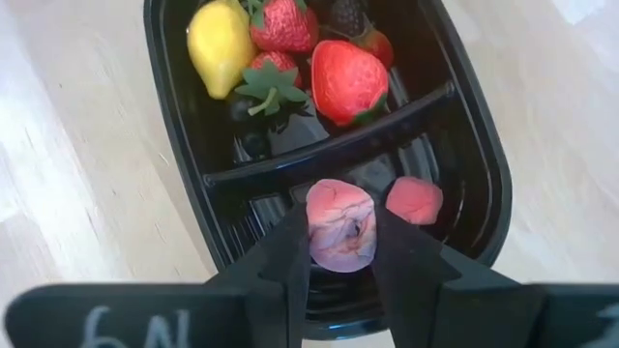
If the arm is centered on the strawberry at (349, 72) and needs to be centered on the lemon, does it move left or right in the camera view? -> left
Is there more horizontal room between the black tray at (430, 141) and the right edge of the photo than between it and the left edge? -> no
Would a coin placed midway between the lemon and the strawberry at (349, 72) be on the left of the strawberry at (349, 72) in the photo? -> yes
Which way should a virtual pan shift the view, left or right, so that the black tray at (430, 141) drifts toward the edge? -> left
